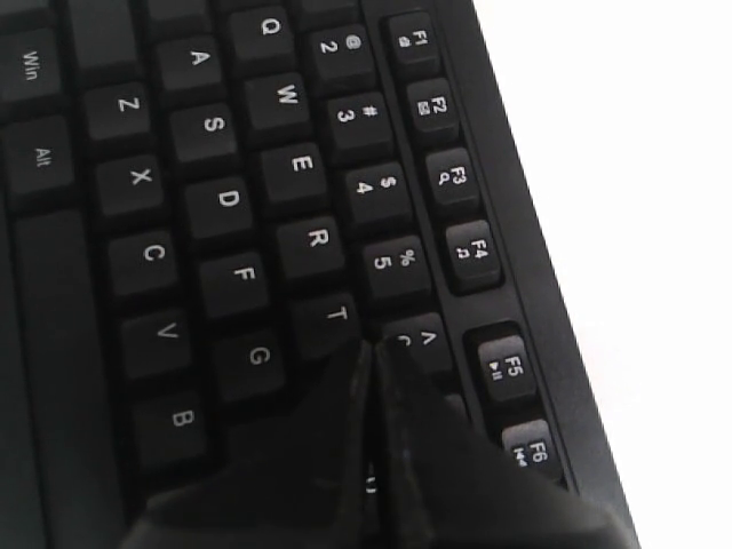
[request] For this image, determine the depth of pixel <418, 203>. (in metres)
[reply] 0.14 metres
[request] Check: pixel <615, 445> nearer than 0.3 metres to camera?
[reply] Yes
[request] What distance is pixel <646, 477> from the camera at in metres?
[reply] 0.14 metres
